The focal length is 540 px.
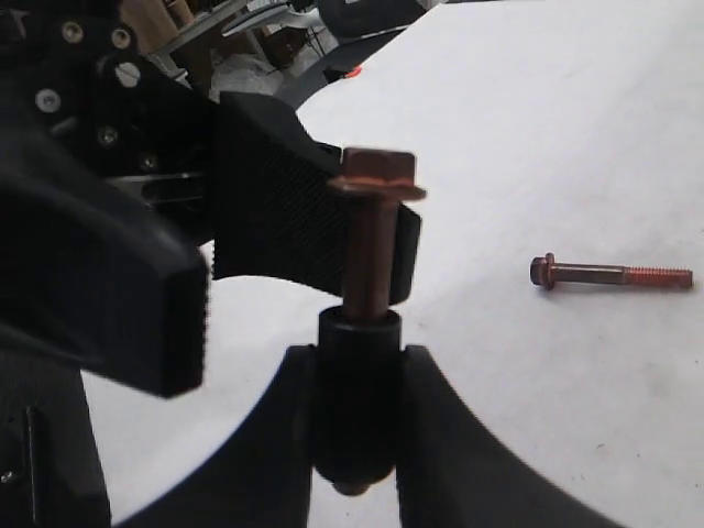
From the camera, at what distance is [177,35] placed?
218.9cm

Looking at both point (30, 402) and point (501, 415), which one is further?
point (30, 402)

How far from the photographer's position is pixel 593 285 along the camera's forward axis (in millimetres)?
280

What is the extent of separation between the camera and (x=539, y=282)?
286 millimetres

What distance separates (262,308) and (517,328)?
18.7 centimetres

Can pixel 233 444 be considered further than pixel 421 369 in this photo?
No

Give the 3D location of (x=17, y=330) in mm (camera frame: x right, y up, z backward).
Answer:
(-58, -15, -91)

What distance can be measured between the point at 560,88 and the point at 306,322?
0.28 metres

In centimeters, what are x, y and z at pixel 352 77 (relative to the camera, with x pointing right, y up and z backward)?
(-0.9, 20.3, -67.1)

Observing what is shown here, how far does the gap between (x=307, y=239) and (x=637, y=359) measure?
181mm

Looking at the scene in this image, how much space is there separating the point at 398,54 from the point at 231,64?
2.15 m

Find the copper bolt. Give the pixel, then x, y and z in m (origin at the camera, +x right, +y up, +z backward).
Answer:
(373,248), at (0.003, -0.001, -0.104)

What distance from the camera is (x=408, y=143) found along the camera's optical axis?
0.48 meters

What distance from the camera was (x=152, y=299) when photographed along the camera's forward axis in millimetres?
74

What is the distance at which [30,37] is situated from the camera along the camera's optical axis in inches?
5.07

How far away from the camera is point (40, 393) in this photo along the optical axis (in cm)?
43.2

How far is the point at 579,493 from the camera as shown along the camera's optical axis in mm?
210

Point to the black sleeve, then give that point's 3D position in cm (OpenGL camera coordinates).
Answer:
(355, 378), at (-0.1, -2.6, -10.3)

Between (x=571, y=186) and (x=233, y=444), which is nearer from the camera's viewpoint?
(x=233, y=444)
